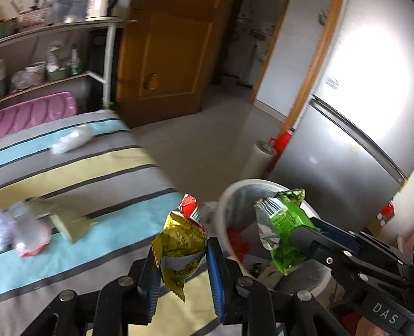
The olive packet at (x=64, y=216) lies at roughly 15 cm from the camera.
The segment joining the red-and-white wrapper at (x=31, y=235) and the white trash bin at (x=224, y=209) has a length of 26 cm.
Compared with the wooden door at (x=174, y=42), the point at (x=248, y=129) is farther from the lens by 72 cm.
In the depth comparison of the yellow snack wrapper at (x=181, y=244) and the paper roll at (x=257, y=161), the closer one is the yellow snack wrapper.
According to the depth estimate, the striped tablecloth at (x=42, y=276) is 11 cm from the camera.
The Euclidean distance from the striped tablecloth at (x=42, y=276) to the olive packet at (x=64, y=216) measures 7 cm.
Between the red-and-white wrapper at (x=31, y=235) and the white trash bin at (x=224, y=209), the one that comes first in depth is the red-and-white wrapper.
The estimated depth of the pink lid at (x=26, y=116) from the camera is 59 cm.
